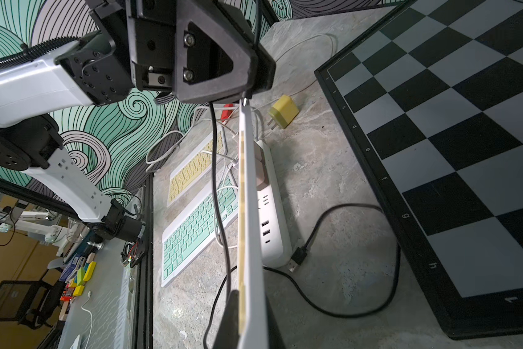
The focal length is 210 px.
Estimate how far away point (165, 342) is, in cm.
36.5
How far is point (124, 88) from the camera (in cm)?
25.0
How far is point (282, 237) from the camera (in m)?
0.273
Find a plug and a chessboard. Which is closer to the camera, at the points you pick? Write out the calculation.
Plug: pixel (298, 256), depth ≈ 26.6 cm
Chessboard: pixel (428, 88), depth ≈ 21.2 cm
Comparison: 21.2 < 26.6
Answer: chessboard
